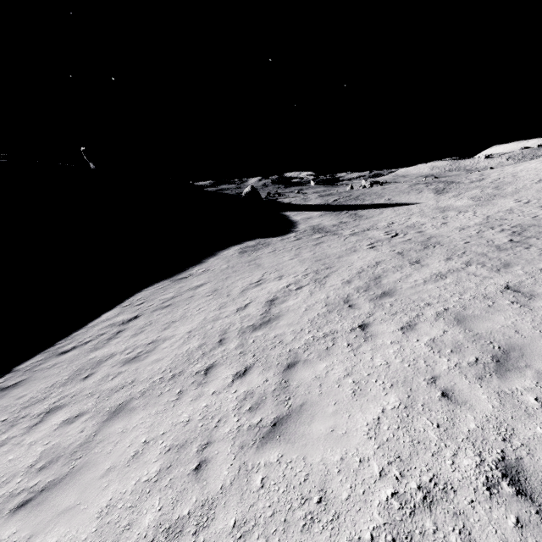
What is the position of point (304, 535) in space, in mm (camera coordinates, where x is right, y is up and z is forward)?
(386, -3057, 3131)

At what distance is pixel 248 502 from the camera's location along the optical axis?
3.65m

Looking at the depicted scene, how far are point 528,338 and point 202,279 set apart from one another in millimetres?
13605

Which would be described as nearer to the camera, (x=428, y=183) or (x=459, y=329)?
(x=459, y=329)

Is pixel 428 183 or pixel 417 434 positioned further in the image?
pixel 428 183

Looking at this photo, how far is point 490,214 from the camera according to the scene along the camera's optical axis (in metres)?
18.7

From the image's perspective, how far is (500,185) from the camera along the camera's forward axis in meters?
28.5

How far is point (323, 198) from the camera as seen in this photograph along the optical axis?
1922 inches

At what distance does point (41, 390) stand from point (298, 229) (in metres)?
24.0

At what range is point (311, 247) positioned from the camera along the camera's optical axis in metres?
18.5

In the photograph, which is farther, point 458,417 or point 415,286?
point 415,286

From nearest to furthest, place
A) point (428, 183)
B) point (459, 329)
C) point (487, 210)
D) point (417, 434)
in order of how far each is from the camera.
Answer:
point (417, 434) → point (459, 329) → point (487, 210) → point (428, 183)

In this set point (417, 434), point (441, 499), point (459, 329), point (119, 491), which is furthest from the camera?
point (459, 329)

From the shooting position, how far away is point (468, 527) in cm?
281

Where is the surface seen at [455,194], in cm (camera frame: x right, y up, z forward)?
(2099, 873, 3088)

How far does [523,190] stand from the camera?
2344 centimetres

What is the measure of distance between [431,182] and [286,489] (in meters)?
53.0

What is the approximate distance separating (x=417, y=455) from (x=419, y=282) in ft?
21.7

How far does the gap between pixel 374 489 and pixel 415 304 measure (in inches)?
213

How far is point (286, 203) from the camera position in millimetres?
50125

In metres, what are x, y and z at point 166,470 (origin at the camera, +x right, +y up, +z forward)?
(-1.72, -3.28, 4.46)

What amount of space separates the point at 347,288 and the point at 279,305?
259 cm

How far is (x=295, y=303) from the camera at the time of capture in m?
9.70
